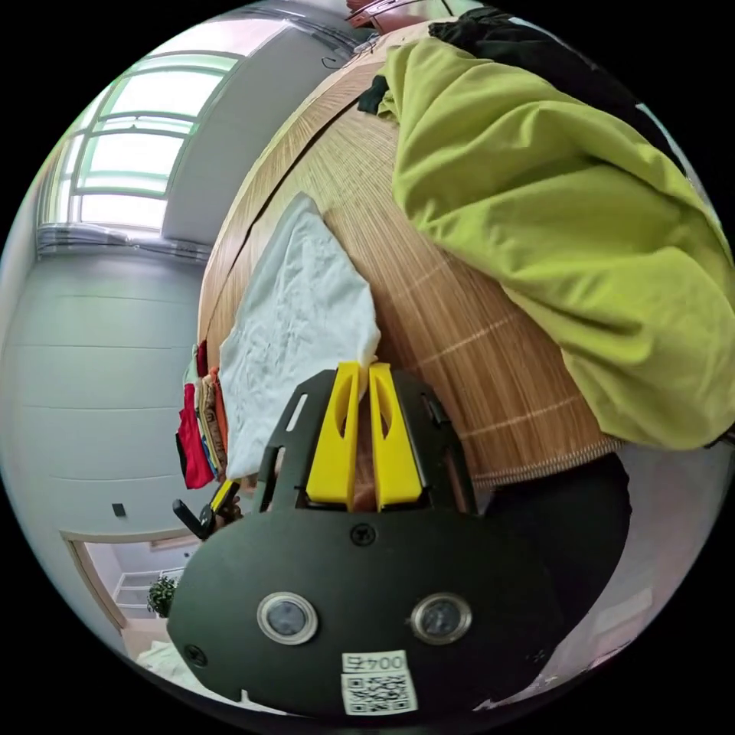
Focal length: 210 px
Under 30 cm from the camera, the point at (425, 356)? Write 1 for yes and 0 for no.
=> 1
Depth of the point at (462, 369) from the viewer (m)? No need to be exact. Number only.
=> 0.15
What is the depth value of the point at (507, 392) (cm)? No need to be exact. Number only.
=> 13
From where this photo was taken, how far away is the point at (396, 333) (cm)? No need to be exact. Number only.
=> 19
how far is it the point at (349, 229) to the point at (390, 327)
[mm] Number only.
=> 159
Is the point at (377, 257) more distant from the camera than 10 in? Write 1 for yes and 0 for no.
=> 0
